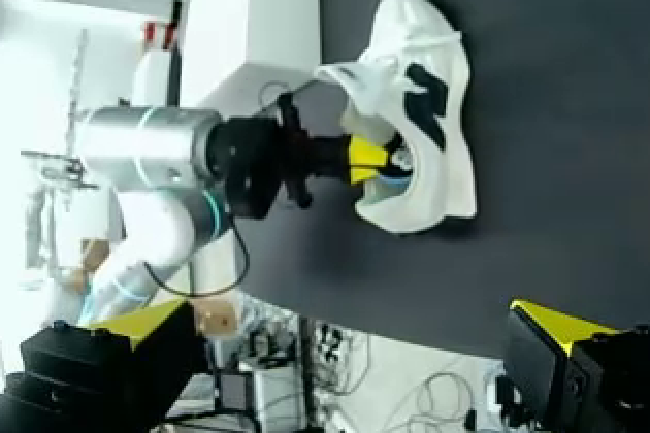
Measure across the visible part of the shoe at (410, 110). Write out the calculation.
True size: about 13.5 cm
Opposite edges: (345, 129), (463, 96)
Size in the image = sqrt((463 - 345)^2 + (129 - 96)^2) = 123 px
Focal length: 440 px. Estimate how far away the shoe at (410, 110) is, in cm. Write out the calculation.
Distance from the camera = focal length * true size / size in the image = 440 * 13.5 / 123 = 48.3 cm
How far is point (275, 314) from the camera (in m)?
2.177
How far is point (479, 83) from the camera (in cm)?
46.2
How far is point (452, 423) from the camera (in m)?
1.321
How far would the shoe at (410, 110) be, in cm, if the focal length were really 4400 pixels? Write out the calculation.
Distance from the camera = focal length * true size / size in the image = 4400 * 13.5 / 123 = 482.9 cm
